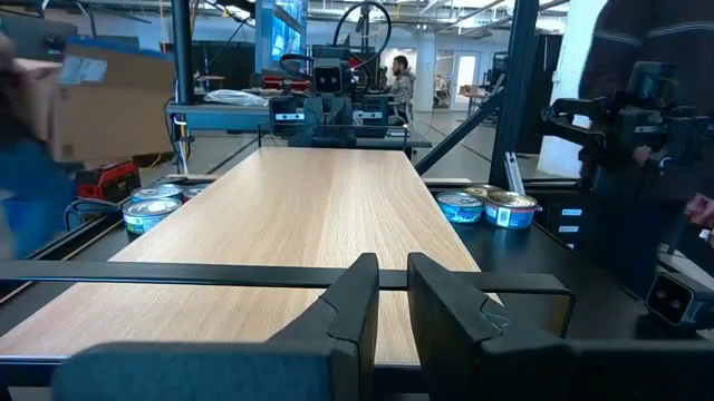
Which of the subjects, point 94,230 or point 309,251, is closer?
point 309,251

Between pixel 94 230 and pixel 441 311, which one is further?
pixel 94 230

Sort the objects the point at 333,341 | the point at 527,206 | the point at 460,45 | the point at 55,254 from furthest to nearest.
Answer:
the point at 460,45 → the point at 527,206 → the point at 55,254 → the point at 333,341

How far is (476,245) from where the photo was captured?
1.929 feet

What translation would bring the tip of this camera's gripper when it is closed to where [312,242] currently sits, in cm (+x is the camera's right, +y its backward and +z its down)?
(-3.8, -10.2, 0.3)

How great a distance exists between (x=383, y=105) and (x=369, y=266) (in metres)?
0.508

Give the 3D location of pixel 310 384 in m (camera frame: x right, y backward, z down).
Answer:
(-0.005, -0.035, 0.018)

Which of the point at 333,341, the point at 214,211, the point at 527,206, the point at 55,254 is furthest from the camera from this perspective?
the point at 527,206

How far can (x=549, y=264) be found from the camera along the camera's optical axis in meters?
0.531

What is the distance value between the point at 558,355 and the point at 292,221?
0.700 feet

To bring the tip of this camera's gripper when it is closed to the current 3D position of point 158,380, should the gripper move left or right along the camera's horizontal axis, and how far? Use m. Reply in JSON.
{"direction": "left", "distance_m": 0.030}

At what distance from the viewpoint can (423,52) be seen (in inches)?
145.24

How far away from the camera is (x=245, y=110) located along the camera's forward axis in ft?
3.498

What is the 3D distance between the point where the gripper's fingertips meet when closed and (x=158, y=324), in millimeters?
98

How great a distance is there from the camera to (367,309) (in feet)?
0.229

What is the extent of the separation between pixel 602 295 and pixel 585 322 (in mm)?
72

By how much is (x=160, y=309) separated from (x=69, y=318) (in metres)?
0.033

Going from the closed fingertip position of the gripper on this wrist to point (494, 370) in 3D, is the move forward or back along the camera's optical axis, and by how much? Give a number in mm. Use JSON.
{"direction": "back", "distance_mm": 57}

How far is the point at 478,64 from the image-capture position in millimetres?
3744

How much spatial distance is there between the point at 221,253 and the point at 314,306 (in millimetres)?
141

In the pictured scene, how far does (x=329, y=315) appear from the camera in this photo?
0.218ft

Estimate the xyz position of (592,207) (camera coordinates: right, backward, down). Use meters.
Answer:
(0.522, -0.803, 0.009)

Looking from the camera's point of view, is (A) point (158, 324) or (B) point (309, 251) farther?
(B) point (309, 251)

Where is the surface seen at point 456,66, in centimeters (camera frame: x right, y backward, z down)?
(100.9, -375.5, -143.7)

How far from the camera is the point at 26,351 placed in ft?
0.404

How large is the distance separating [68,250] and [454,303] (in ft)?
1.969

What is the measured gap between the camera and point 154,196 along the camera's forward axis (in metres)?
0.645
